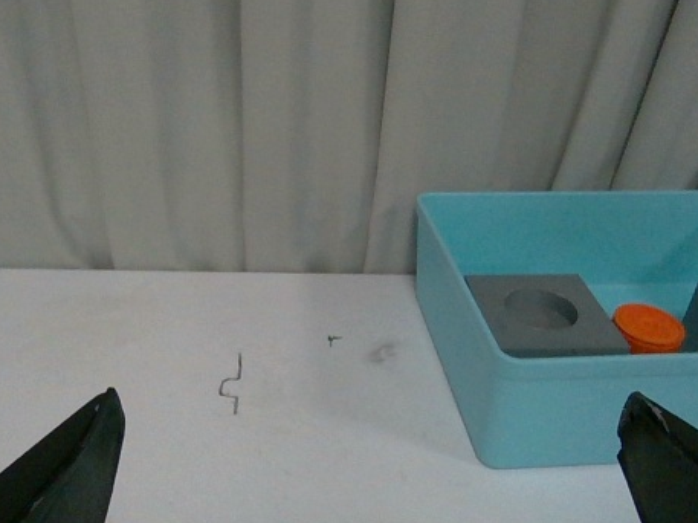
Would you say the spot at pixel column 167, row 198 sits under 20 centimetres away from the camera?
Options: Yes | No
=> No
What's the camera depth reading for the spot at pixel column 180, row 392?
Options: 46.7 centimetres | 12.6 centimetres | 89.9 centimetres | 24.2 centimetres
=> 46.7 centimetres
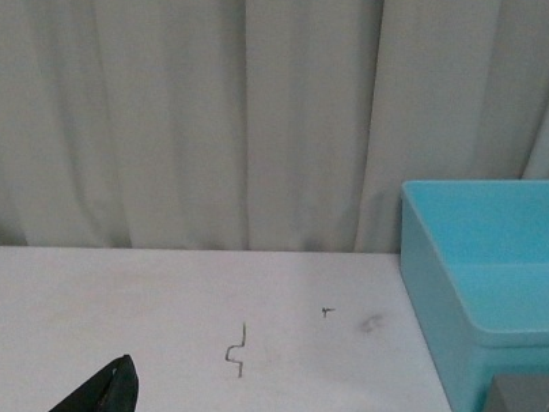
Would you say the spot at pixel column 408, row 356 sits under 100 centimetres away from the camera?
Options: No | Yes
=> Yes
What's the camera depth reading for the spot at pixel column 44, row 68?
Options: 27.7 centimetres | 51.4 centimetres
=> 51.4 centimetres
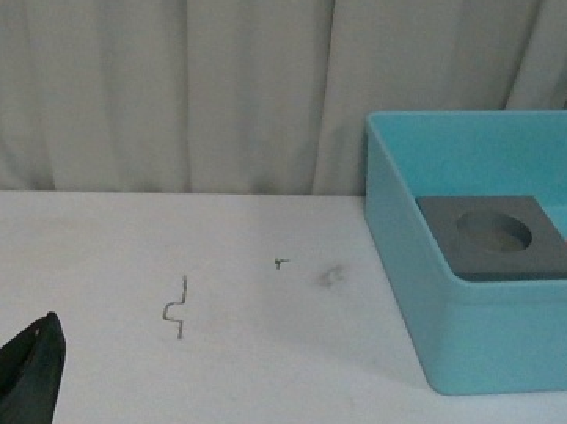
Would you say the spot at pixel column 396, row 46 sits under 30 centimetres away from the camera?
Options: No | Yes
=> No
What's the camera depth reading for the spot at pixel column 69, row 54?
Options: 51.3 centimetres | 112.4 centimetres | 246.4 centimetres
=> 51.3 centimetres
